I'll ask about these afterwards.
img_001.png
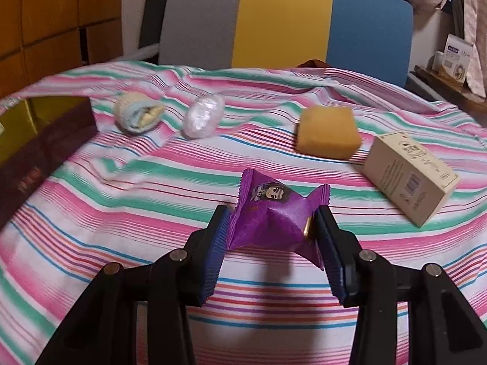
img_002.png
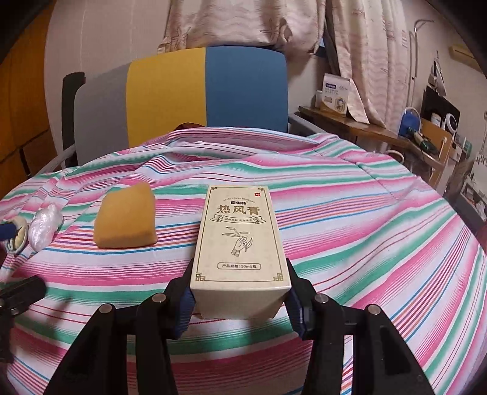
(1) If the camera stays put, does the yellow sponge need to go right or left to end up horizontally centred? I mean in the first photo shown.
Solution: Left
